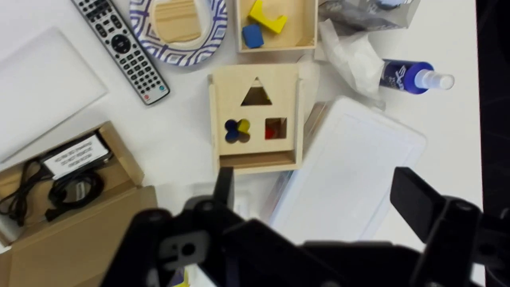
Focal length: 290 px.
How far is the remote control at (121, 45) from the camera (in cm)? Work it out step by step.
Actual span: about 5.0 cm
Endpoints: (110, 54), (135, 36)
Span in pixels = sqrt((135 - 110)^2 + (54 - 36)^2) = 31 px
Depth = focal length * actual span / span in pixels = 290 * 5.0 / 31 = 46.8 cm
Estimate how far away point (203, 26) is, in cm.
50.5
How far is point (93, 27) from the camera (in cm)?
46.4
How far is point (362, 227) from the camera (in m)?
0.565
